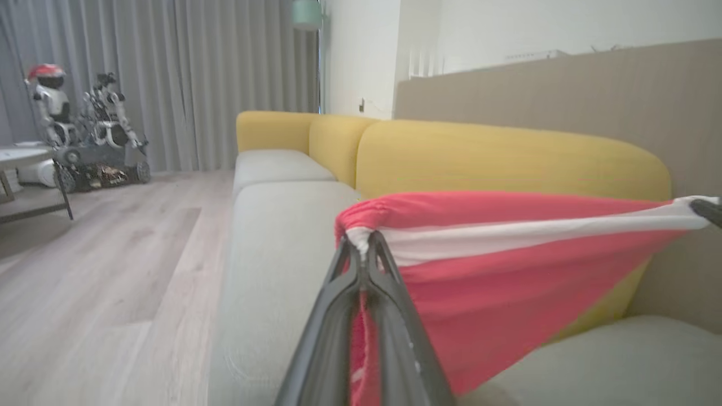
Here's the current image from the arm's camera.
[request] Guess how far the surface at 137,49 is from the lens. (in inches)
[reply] 101.4 inches
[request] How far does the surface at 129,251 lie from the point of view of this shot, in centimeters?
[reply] 133.3 centimeters
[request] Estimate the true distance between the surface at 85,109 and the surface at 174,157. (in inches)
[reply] 32.9 inches
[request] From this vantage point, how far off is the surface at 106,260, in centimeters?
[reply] 124.4 centimeters
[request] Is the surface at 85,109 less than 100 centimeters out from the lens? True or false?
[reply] False
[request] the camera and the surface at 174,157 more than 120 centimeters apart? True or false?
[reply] True
